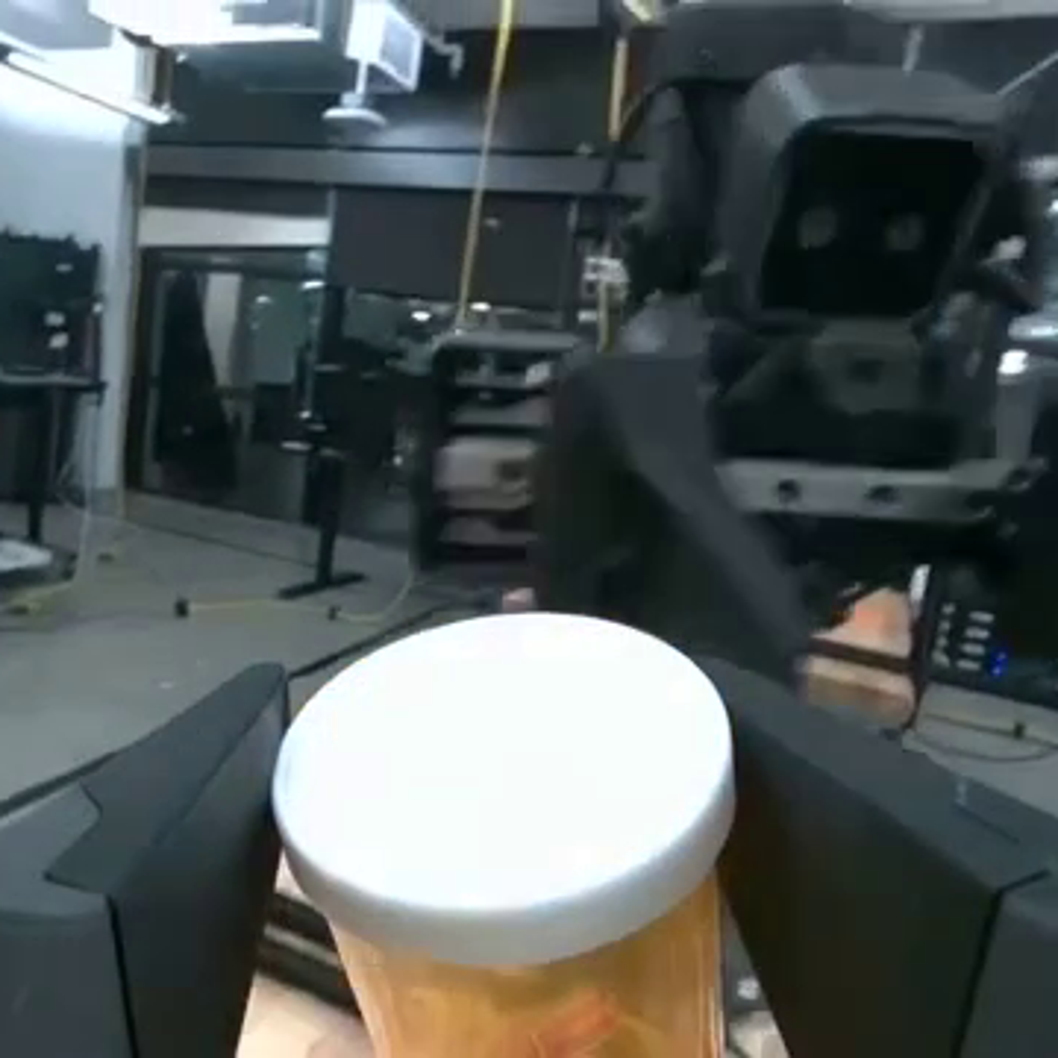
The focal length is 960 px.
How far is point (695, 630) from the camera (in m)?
0.162
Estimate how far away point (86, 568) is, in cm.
505.9
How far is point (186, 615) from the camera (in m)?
4.504
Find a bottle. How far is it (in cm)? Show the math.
Position in the image: (506, 824)
Edges: (280, 834), (727, 834)
Apparent size = 727 - 280 = 447 px
Physical size: about 4.0 cm
Depth = focal length * physical size / apparent size = 960 * 4.0 / 447 = 8.6 cm
